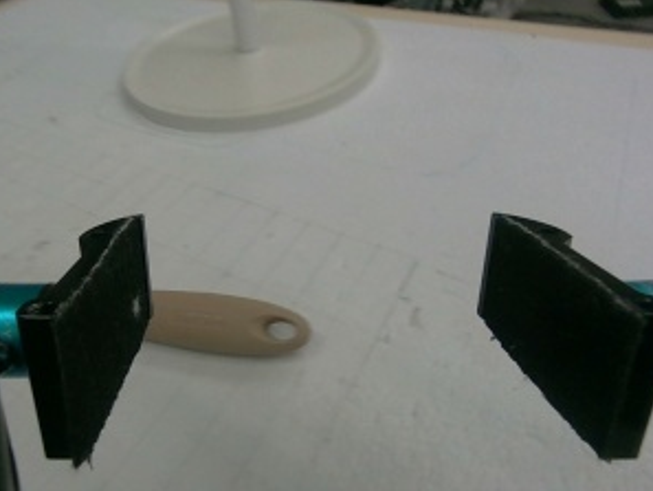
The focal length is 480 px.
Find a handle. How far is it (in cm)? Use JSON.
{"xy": [209, 322], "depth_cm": 19.4}
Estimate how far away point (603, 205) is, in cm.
23.5
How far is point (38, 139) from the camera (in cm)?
34.7
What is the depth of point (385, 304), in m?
0.21
